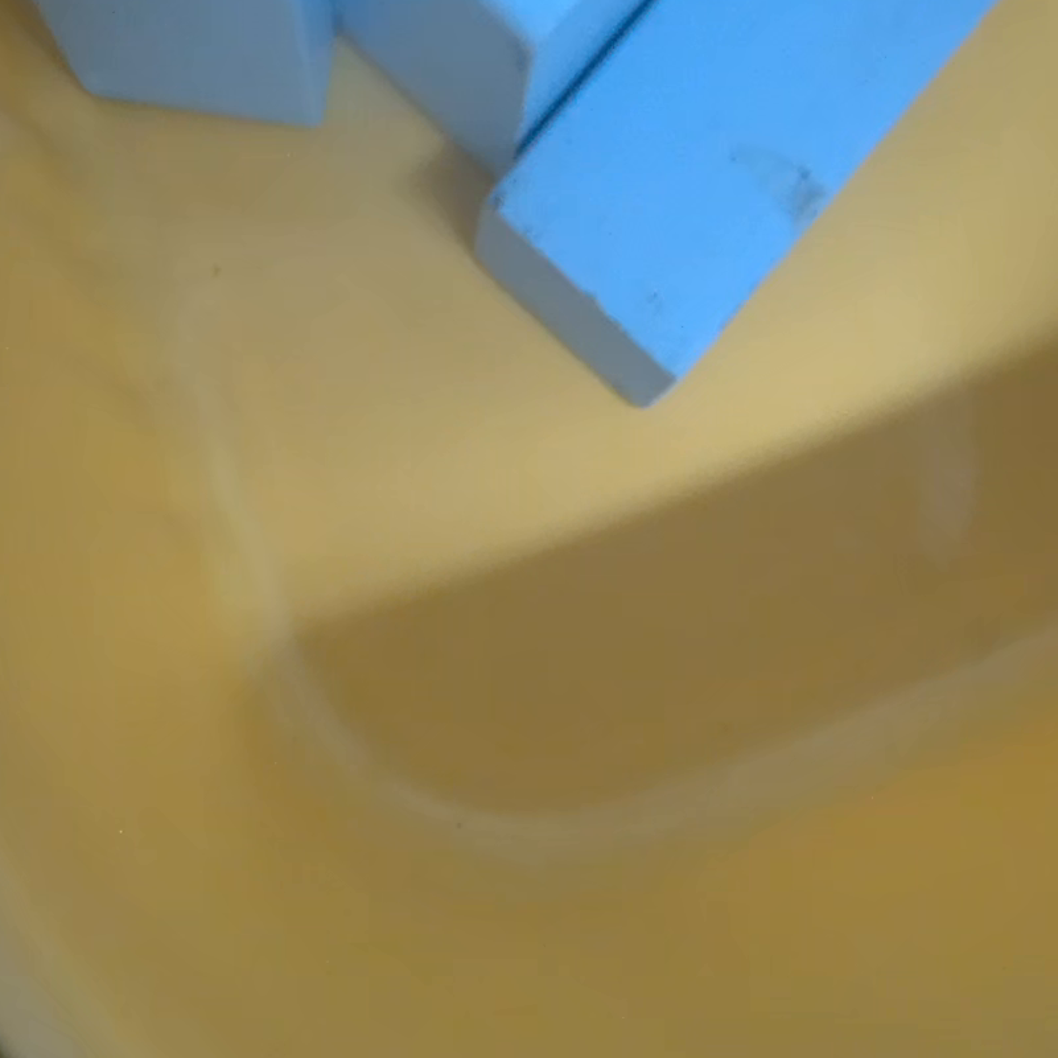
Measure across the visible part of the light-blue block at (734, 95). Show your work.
Physical size ≈ 2.8 cm
Edge pixels: (641, 18), (842, 186)
Apparent size = √((842 − 641)² + (186 − 18)²) = 262 px
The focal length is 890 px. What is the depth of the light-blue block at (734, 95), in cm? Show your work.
Distance = focal length × physical size / apparent size = 890 × 2.8 / 262 = 9.5 cm
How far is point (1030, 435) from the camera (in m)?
0.112
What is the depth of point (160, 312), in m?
0.112
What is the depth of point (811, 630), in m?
0.111
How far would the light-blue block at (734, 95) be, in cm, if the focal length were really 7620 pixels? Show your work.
Distance = focal length × physical size / apparent size = 7620 × 2.8 / 262 = 81.4 cm
